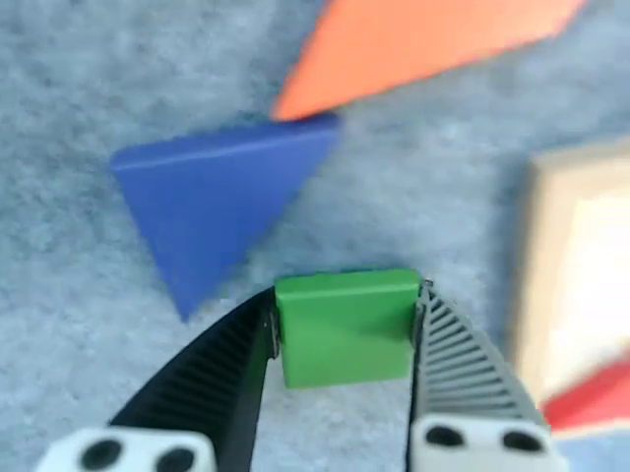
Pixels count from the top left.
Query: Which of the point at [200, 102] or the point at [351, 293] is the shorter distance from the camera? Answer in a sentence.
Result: Of the point at [200, 102] and the point at [351, 293], the shallower in depth is the point at [200, 102].
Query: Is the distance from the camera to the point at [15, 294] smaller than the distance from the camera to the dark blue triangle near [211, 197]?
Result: No
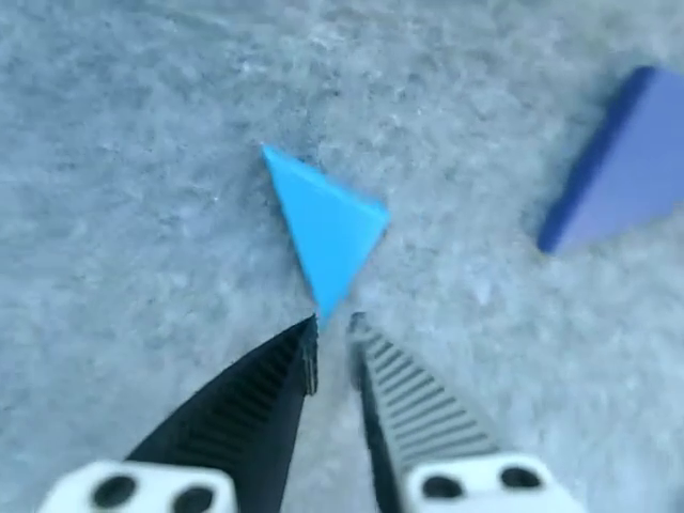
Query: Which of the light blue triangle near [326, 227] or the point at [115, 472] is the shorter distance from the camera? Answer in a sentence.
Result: Of the light blue triangle near [326, 227] and the point at [115, 472], the shallower in depth is the point at [115, 472].
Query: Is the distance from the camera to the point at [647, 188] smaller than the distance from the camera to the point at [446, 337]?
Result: Yes
